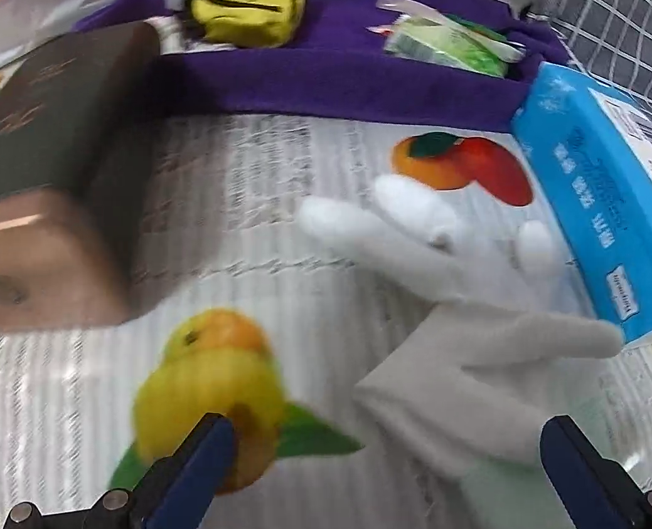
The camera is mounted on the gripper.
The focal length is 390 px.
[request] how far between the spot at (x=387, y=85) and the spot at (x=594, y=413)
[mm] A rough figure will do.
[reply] ~187 mm
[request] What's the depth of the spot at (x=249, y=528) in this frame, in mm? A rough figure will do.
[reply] ~97 mm
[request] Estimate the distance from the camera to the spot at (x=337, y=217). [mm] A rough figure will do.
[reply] ~148 mm
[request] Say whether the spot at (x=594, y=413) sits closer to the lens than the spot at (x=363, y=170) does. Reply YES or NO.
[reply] YES
